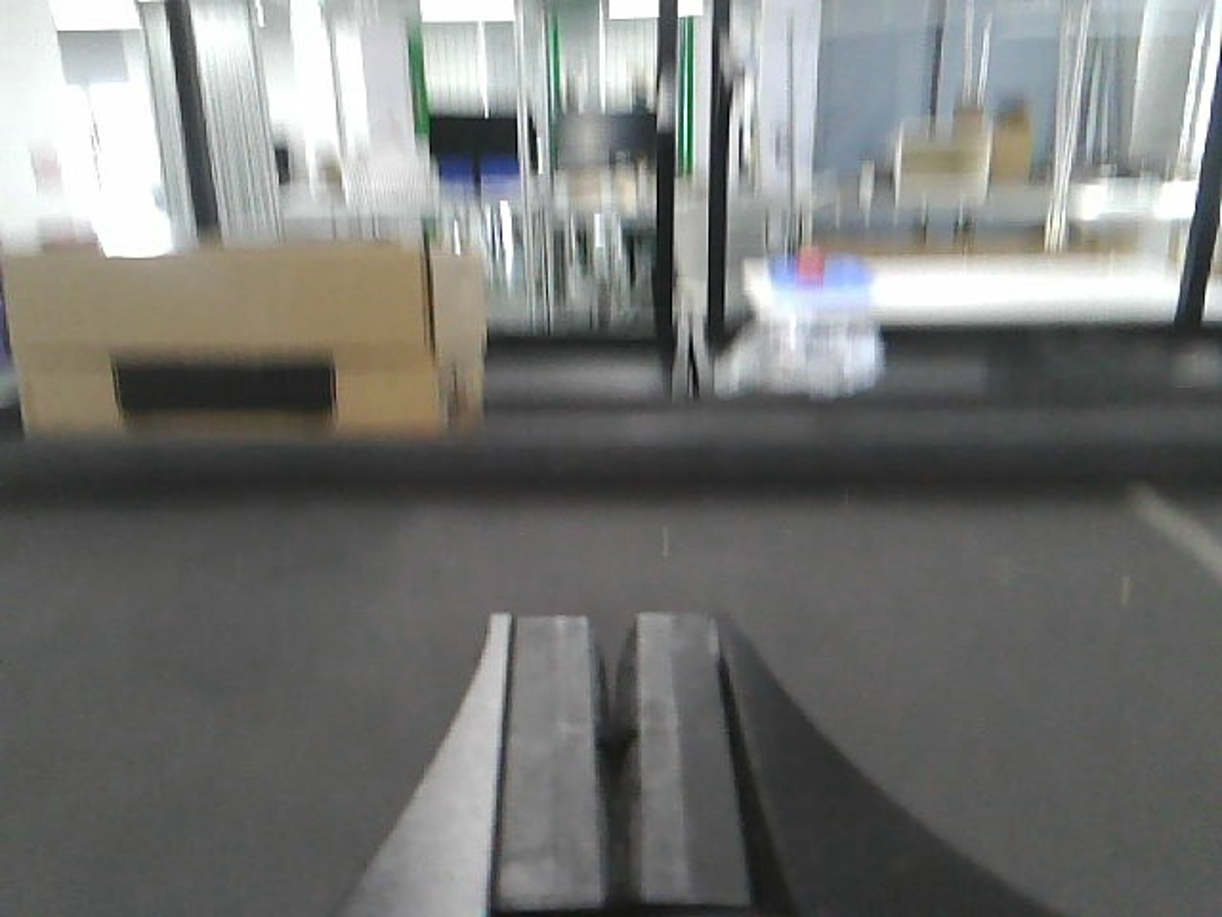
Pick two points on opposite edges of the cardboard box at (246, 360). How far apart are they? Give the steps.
Physical size ≈ 19.0 cm
Edges: (246, 249), (246, 428)
Size in the image = 428 - 249 = 179 px
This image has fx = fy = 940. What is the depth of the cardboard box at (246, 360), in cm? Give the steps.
Distance = focal length * physical size / size in the image = 940 * 19.0 / 179 = 99.8 cm
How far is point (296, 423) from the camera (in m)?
1.012
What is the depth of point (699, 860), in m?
0.074
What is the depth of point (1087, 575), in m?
0.837
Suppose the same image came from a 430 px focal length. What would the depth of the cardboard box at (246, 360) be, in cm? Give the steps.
Distance = focal length * physical size / size in the image = 430 * 19.0 / 179 = 45.6 cm
